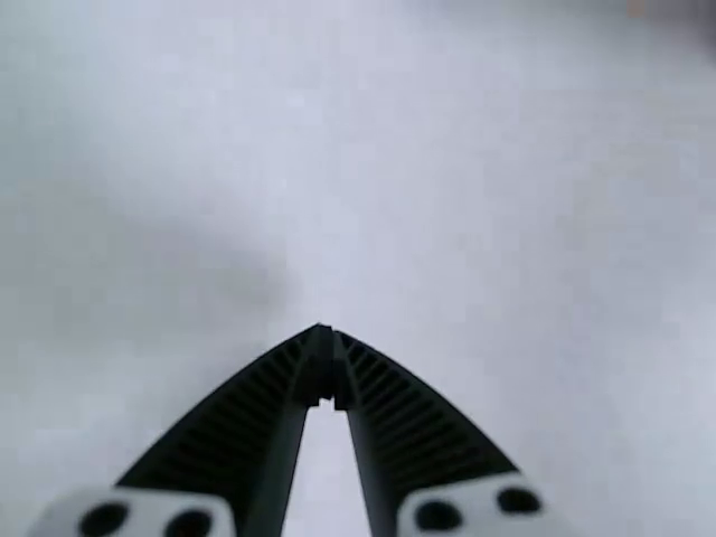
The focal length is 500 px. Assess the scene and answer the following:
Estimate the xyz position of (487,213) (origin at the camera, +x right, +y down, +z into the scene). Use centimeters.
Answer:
(3.7, -1.6, 14.6)

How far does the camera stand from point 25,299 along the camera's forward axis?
0.140 m

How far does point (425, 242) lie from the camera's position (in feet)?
0.478

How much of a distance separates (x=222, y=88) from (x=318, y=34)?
30 millimetres

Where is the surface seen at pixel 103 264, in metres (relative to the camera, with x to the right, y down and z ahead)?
(-0.071, -0.001, 0.141)

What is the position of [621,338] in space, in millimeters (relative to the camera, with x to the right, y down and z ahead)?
(78, 21, 151)

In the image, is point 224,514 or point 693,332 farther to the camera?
point 693,332

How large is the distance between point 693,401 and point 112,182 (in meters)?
0.181

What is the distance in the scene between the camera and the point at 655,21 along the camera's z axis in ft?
0.475

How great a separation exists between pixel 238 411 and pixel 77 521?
0.113 feet

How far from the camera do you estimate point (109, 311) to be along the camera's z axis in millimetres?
142

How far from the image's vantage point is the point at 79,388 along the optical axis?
14.2 centimetres

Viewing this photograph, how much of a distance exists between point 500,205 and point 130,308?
109 mm

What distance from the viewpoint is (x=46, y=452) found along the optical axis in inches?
5.62

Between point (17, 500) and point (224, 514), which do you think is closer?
point (224, 514)

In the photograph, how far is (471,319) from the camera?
148 mm

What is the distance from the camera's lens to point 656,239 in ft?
0.491

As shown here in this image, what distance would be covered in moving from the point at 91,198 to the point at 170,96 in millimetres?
35

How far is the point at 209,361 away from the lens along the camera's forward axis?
14.4cm

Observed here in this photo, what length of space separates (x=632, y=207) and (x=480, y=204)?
4.5cm

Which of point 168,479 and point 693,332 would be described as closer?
point 168,479
